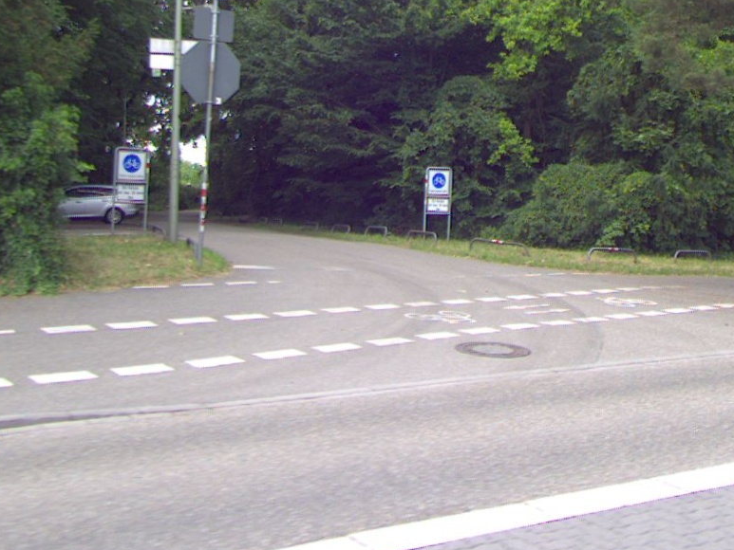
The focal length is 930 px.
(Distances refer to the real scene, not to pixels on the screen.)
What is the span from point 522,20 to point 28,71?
700 inches

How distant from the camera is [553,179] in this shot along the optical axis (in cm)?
2567

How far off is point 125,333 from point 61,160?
356 centimetres

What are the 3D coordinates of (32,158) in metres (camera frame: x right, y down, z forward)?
(-4.08, -1.38, 11.38)

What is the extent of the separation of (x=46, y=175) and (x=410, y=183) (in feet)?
54.8

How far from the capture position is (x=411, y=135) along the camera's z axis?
27.8 metres

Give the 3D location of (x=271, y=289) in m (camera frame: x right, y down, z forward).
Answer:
(-1.28, 0.17, 12.59)

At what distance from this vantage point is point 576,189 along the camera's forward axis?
2499 cm

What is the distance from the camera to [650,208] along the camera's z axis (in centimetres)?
2422

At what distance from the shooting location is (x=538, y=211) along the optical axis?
25.3 meters

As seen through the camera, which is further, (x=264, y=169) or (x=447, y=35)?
(x=264, y=169)

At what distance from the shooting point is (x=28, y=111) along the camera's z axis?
12003 mm

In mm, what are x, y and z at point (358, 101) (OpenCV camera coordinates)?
(-334, -6484, 35905)

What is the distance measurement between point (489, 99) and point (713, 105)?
6842 mm

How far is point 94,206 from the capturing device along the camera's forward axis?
1399 inches

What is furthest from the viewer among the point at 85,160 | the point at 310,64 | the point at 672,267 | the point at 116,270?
the point at 310,64

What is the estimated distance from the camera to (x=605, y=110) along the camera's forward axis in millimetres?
25077

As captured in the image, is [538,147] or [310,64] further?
[538,147]

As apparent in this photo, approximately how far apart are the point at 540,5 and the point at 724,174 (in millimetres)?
6666

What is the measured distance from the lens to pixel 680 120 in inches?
952

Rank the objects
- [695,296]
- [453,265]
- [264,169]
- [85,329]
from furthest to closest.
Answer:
[264,169] > [453,265] > [695,296] > [85,329]

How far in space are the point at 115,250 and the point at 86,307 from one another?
3867mm

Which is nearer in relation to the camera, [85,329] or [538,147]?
[85,329]
